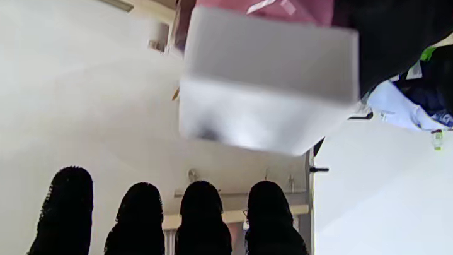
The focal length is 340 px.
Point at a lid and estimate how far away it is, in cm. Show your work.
Position in the image: (268, 74)
Opposite edges: (184, 71), (359, 98)
Span in pixels = √((359 − 184)² + (98 − 71)²) = 177 px
True span ≈ 5.5 cm
Distance = focal length × true span ÷ span in pixels = 340 × 5.5 ÷ 177 = 10.6 cm
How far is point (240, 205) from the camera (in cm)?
88.0
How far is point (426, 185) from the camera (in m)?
1.995
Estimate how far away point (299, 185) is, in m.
1.074
